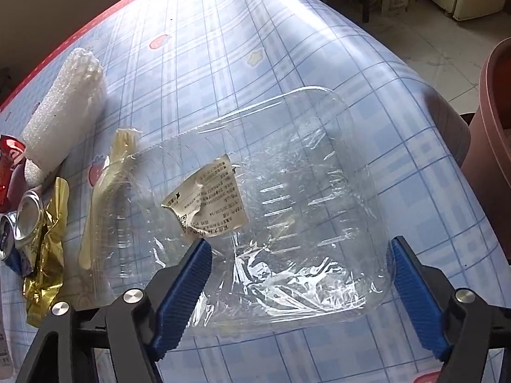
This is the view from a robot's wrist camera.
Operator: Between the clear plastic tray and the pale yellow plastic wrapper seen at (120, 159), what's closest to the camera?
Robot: clear plastic tray
